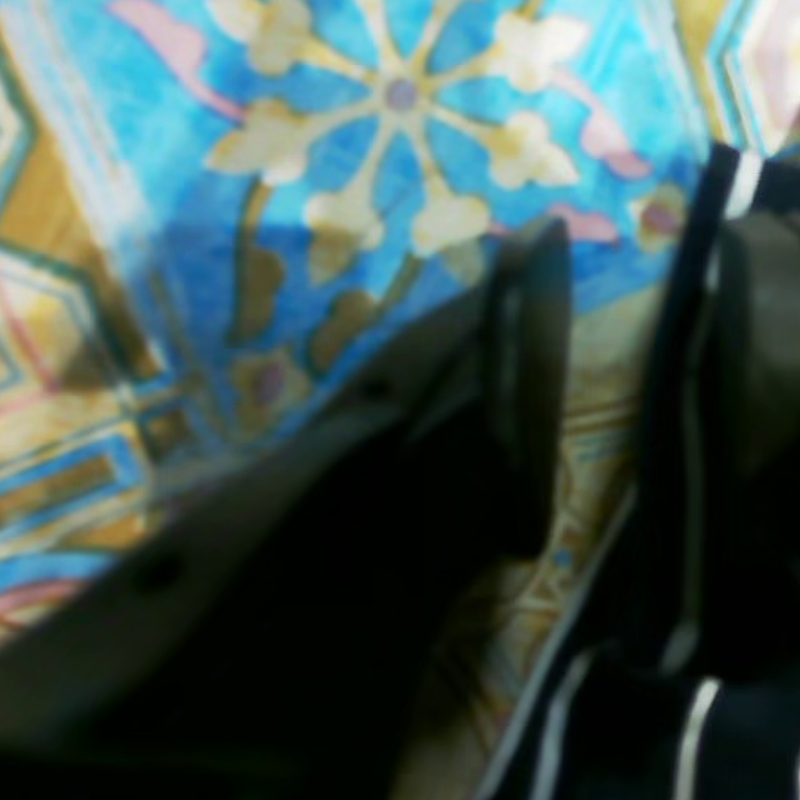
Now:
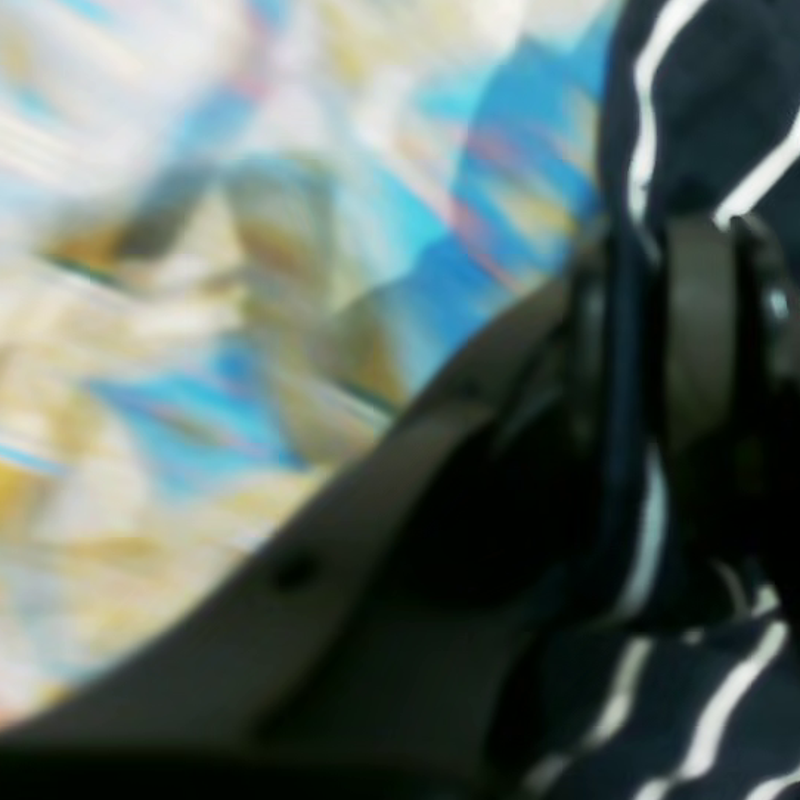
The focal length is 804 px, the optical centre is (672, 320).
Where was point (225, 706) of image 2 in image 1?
on the gripper
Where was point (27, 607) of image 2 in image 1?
out of view
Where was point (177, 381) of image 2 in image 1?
out of view
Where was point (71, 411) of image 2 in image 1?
out of view
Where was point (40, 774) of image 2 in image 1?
on the gripper
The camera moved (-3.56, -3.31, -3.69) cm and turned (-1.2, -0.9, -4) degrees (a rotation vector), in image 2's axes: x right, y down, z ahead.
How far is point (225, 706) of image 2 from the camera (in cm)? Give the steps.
Match in image 1: it moves with the camera, so can't triangulate
Depth by eye ≈ 5.2 cm
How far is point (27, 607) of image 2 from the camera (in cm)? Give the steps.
Match in image 1: out of view, so can't triangulate
Depth by eye ≈ 15.3 cm
